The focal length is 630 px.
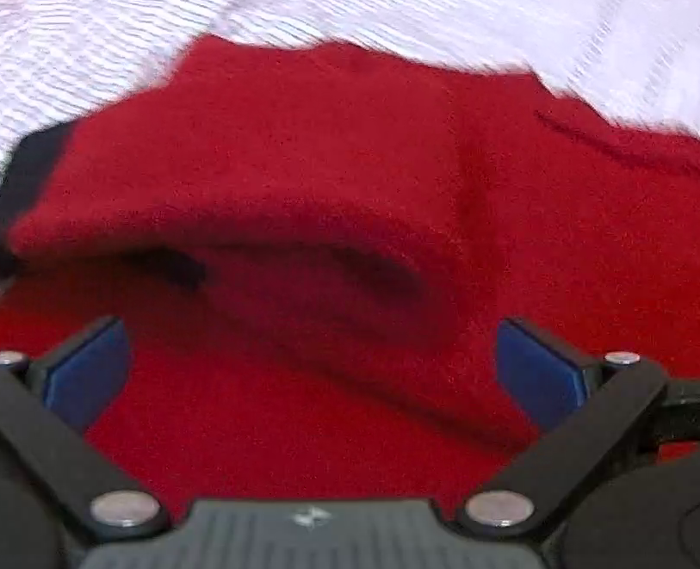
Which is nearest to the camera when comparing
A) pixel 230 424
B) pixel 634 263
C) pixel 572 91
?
pixel 230 424

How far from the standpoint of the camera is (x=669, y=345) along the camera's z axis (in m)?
0.240

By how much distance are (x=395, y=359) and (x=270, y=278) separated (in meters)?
0.054

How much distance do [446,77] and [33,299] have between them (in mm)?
245

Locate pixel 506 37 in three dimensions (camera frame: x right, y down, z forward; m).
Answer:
(0.106, -0.160, 0.391)

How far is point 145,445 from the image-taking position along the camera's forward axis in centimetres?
20.5

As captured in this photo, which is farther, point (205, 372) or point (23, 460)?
point (205, 372)

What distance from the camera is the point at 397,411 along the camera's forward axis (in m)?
0.222

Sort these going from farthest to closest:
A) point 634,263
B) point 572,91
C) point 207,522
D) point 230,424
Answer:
point 572,91 → point 634,263 → point 230,424 → point 207,522

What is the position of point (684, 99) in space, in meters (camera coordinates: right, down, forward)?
(0.220, -0.112, 0.364)

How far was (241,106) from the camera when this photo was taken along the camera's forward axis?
0.271 metres

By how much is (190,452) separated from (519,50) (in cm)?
31.6

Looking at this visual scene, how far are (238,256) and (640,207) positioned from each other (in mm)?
198

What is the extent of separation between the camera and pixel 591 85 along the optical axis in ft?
1.196

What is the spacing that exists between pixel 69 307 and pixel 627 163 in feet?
0.929

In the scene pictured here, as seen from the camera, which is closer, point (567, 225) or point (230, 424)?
point (230, 424)

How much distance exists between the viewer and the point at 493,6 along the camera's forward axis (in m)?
0.415

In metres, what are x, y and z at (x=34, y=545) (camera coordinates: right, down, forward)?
(-0.029, 0.026, 0.052)

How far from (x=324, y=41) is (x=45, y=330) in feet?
0.740

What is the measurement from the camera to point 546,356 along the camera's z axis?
10.9 cm

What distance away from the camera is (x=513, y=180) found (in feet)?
0.989

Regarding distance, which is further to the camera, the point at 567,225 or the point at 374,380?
the point at 567,225

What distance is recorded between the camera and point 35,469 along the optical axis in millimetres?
64
